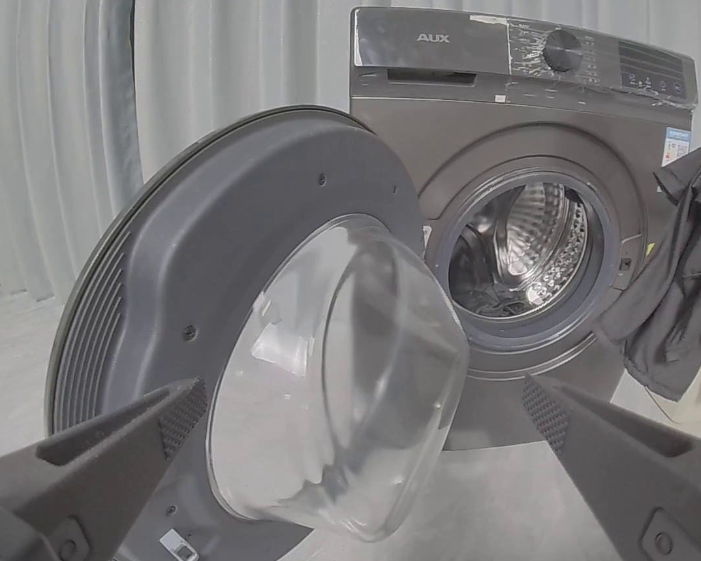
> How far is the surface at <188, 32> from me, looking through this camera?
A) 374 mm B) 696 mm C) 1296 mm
B
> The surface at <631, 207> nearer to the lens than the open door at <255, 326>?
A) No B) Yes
A
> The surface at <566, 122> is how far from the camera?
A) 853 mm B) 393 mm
B
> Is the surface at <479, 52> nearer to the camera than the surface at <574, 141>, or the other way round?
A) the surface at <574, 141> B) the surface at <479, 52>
B
